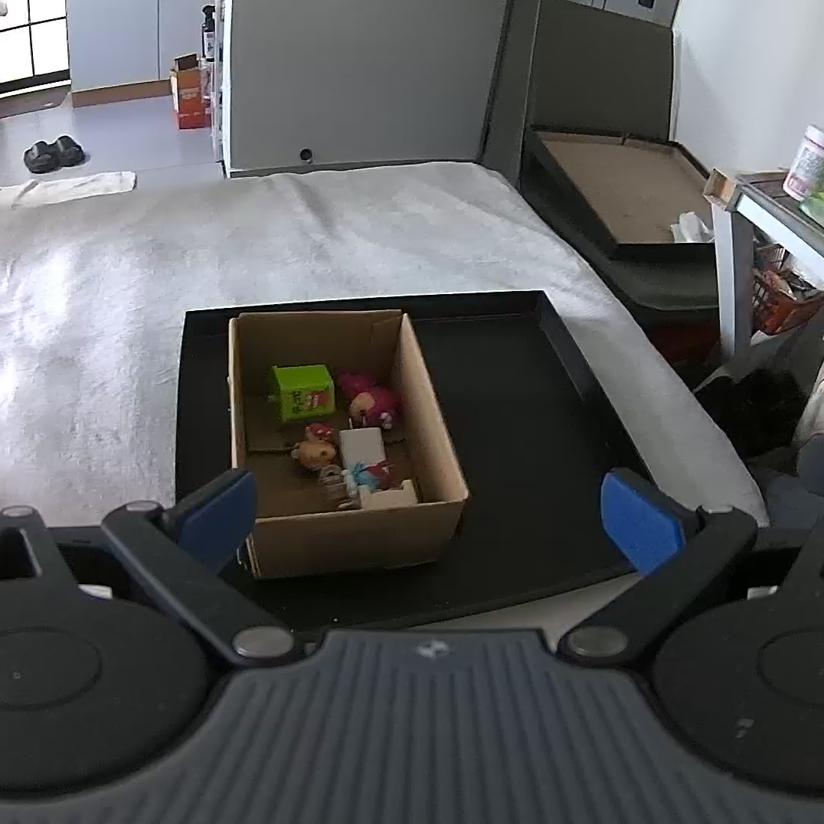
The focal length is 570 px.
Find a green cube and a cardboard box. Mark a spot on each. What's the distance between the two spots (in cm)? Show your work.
Green cube: pixel (300, 391), depth ≈ 47.3 cm
Cardboard box: pixel (354, 521), depth ≈ 35.2 cm
Offset in the image plane ≈ 9.5 cm
Depth offset = 47.3 - 35.2 = 12.1 cm
Straight-line distance = √(offset in the image plane² + depth offset²) = √(9.5² + 12.1²) = 15.4 cm
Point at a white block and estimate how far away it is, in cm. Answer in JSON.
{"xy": [362, 445], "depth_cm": 47.4}
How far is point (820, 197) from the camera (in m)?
0.528
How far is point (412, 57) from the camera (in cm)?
176.1
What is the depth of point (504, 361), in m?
0.624
